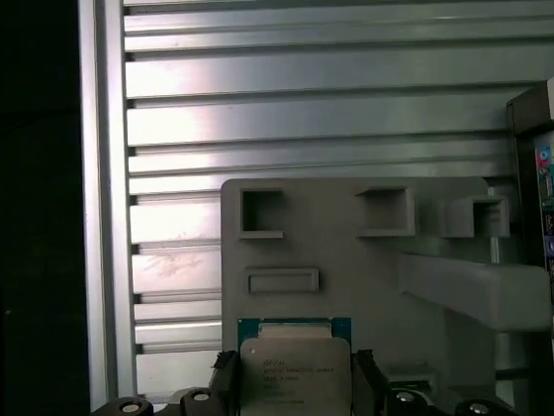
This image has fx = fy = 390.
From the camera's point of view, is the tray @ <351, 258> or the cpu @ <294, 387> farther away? The tray sits farther back.
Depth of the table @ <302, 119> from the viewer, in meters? The table @ <302, 119> sits about 0.325 m away.
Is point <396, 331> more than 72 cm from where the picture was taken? Nope
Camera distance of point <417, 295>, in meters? 0.283 m.
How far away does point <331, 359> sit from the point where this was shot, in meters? Estimated at 0.151 m.
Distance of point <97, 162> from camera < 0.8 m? Yep
